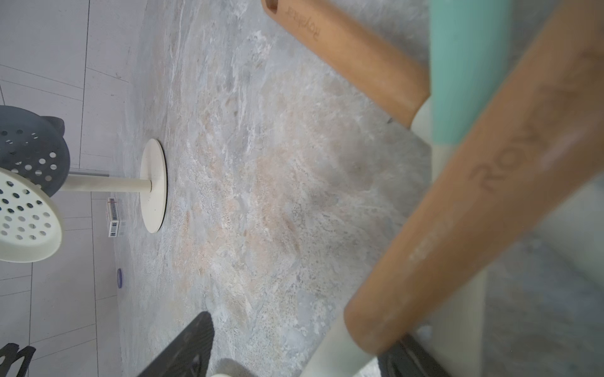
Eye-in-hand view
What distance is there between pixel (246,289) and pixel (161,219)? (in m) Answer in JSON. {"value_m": 0.220}
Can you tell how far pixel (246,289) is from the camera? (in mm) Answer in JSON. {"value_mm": 173}
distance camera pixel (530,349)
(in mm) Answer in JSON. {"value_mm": 65}
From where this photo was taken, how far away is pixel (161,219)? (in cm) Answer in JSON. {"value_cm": 31.8}
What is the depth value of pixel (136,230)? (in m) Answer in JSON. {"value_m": 0.448}
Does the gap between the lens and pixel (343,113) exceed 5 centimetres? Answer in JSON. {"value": true}
